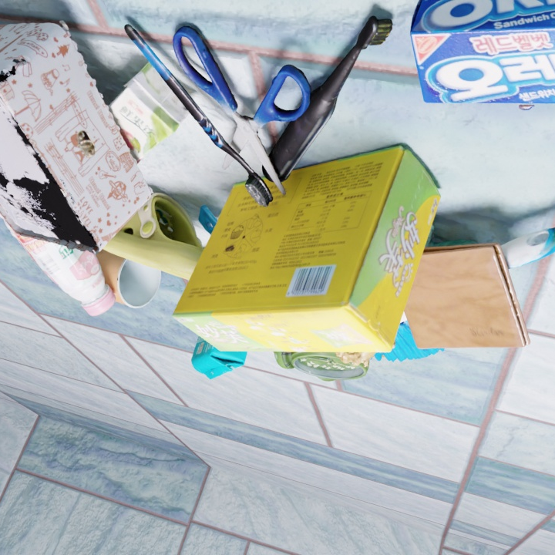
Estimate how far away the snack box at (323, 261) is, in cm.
61.7
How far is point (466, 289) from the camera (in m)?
0.62
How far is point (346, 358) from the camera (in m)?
0.72
